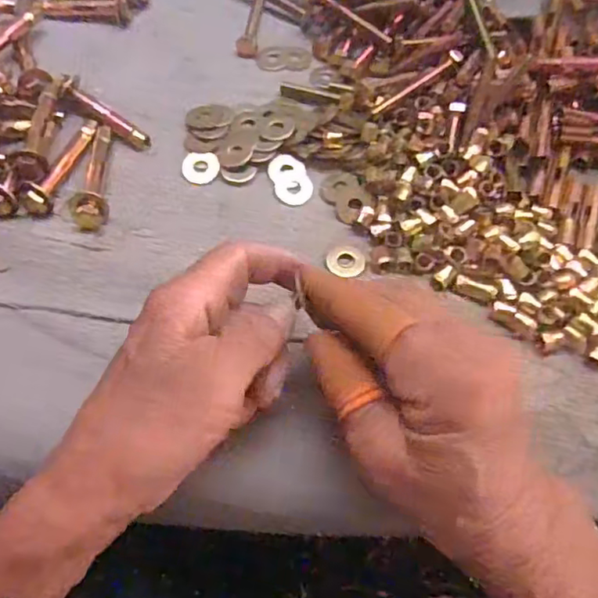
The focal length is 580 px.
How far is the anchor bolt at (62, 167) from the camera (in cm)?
31.5
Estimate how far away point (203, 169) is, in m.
0.328
